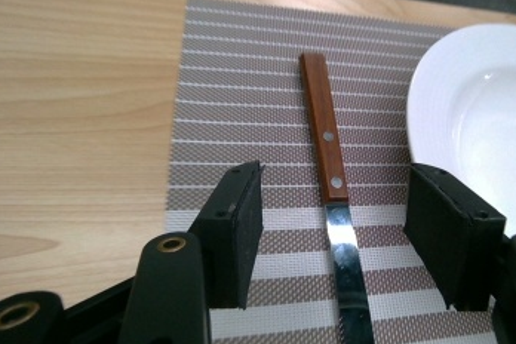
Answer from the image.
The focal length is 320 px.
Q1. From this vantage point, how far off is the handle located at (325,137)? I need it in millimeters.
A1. I'd say 183 millimeters.

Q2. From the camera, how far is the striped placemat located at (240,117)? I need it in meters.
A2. Approximately 0.187 meters.

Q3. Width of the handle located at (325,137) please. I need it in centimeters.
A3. 1.4 centimeters or so.

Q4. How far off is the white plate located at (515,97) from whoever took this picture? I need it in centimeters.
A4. It's about 22.0 centimeters away.

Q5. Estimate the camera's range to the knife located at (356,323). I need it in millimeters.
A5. 148 millimeters.

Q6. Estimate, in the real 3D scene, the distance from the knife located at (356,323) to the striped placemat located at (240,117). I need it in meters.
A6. About 0.124 meters.

